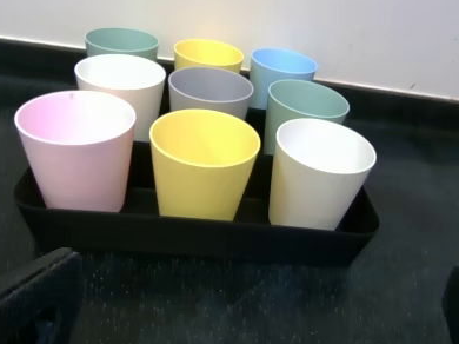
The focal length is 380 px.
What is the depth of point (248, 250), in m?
0.290
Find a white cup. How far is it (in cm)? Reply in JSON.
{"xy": [316, 196], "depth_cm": 27.3}
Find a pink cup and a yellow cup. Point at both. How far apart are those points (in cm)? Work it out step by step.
Pink cup: pixel (75, 124), depth ≈ 28.7 cm
Yellow cup: pixel (203, 139), depth ≈ 29.7 cm
Offset in the image plane ≈ 9.6 cm
Depth offset = 29.7 − 28.7 = 1.0 cm
Straight-line distance = √(offset in the image plane² + depth offset²) = √(9.6² + 1.0²) = 9.7 cm
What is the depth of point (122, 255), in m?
0.284
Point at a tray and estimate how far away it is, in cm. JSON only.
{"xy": [138, 231], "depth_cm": 27.1}
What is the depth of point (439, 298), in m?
0.296
